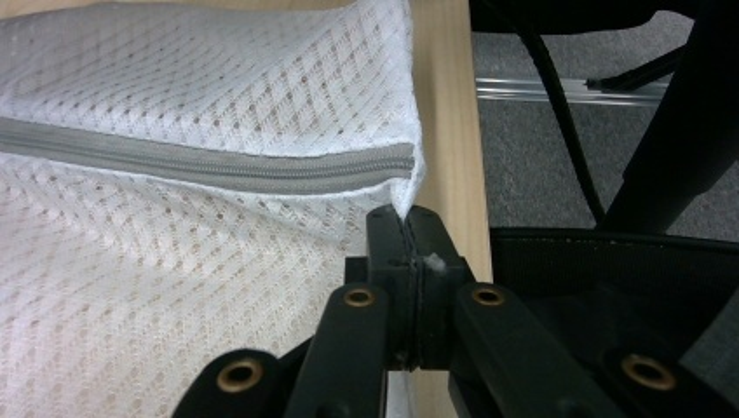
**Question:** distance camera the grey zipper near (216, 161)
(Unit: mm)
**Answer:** approximately 142 millimetres

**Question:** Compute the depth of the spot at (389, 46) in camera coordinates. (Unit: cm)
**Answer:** approximately 15.0 centimetres

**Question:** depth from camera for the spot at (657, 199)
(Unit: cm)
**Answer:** approximately 28.3 centimetres

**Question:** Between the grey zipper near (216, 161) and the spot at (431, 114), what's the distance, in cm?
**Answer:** approximately 9.3 centimetres

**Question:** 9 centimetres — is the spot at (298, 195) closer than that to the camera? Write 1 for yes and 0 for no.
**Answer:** 0

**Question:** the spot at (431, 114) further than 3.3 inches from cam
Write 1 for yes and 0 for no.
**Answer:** 1

